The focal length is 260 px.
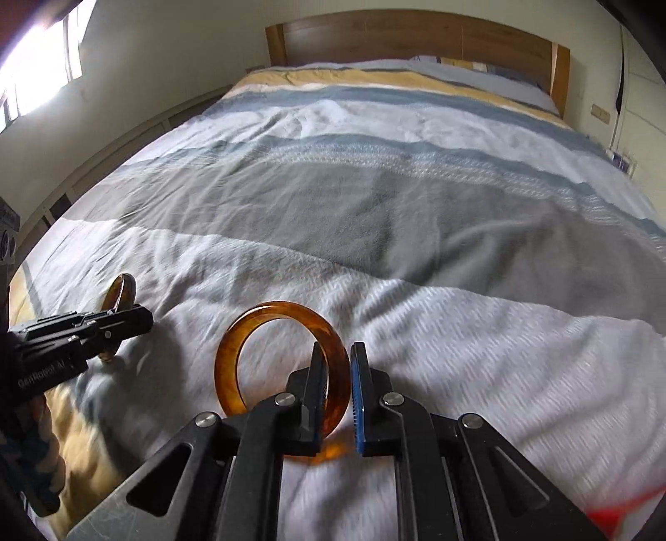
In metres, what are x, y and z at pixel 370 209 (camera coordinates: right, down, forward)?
(0.028, -0.065, 0.217)

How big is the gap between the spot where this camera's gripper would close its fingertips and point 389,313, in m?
0.04

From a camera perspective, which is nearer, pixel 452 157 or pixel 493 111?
pixel 452 157

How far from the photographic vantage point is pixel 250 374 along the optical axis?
0.440ft

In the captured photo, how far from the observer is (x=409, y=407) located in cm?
7.3

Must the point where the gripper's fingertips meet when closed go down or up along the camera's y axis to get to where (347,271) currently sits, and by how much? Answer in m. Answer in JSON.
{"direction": "up", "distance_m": 0.044}

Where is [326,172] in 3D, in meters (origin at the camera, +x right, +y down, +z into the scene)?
(-0.014, -0.125, 0.270)

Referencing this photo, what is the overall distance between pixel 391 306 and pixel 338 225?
0.09m

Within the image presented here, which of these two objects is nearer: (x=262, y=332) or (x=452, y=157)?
(x=262, y=332)

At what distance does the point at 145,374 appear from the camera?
0.428ft

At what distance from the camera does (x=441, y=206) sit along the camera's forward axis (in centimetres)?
21.2

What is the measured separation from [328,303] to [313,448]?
0.335ft

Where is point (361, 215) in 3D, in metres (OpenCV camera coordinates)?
(0.019, -0.057, 0.211)

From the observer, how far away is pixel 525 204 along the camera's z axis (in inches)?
8.09

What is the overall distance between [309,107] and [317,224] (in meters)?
0.52

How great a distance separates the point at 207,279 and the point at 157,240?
0.11 m

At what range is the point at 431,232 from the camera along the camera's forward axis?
19.1 cm

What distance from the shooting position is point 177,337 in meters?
0.15

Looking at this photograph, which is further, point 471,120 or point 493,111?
point 493,111

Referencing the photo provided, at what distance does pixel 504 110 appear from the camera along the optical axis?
0.56 m

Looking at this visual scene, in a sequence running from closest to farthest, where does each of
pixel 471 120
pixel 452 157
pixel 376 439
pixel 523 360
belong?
pixel 376 439 < pixel 523 360 < pixel 452 157 < pixel 471 120

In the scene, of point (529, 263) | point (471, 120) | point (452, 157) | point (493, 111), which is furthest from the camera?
point (493, 111)

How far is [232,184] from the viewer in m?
0.27

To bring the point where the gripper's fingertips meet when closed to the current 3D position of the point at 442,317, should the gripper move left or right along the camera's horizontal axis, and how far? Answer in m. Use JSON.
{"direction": "right", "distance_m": 0.061}

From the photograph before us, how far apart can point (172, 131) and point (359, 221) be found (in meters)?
0.97

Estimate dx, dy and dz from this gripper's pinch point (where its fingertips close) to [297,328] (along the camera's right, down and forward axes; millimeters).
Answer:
(-26, -9, 24)

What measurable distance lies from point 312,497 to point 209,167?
0.42 metres
